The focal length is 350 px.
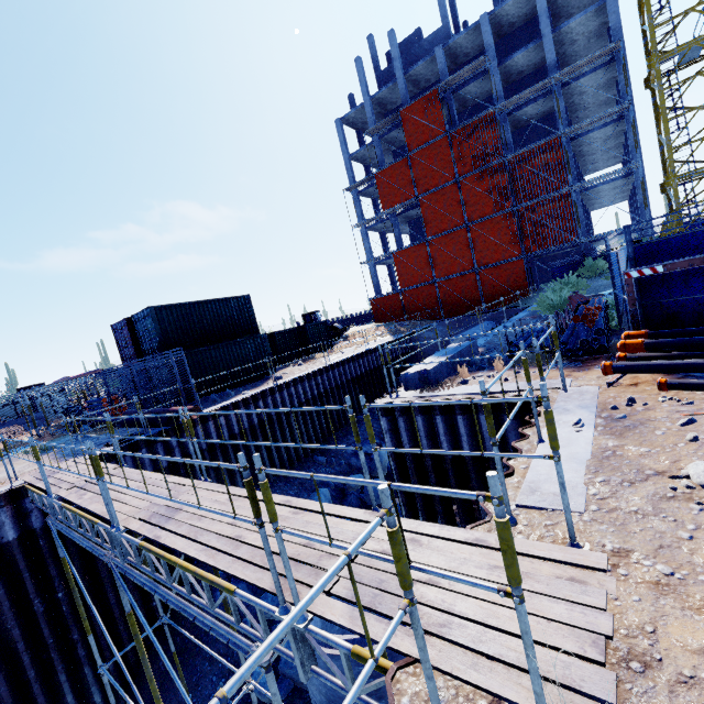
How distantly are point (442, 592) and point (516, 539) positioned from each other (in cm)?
85

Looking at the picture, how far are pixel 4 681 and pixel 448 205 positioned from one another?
3606cm

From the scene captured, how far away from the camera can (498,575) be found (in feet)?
9.07

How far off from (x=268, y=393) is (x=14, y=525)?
906cm

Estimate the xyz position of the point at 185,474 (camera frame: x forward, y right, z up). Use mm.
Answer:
(12852, -6084, -4478)

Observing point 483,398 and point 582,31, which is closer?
point 483,398

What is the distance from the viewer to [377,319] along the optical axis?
39.0 m

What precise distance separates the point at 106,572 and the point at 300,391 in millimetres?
9813

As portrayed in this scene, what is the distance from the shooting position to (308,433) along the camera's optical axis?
1792 centimetres

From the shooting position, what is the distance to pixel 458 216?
31625 millimetres

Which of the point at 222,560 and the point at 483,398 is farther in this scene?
the point at 222,560

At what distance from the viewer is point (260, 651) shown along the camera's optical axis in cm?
114

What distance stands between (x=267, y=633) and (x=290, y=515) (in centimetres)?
134

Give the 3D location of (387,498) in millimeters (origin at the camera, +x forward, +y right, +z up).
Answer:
(1763, 179, -735)

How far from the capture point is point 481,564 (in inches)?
115

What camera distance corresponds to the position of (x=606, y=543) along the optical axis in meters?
2.86

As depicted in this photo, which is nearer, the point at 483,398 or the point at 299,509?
the point at 483,398

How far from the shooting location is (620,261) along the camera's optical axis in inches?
332

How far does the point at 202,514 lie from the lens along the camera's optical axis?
5082mm

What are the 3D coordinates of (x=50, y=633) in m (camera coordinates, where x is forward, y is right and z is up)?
(9.54, -8.18, -7.62)

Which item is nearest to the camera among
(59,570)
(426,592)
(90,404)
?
(426,592)

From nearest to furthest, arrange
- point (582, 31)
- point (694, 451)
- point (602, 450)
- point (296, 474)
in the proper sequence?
point (296, 474) → point (694, 451) → point (602, 450) → point (582, 31)

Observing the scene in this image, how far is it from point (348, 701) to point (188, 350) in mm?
19525
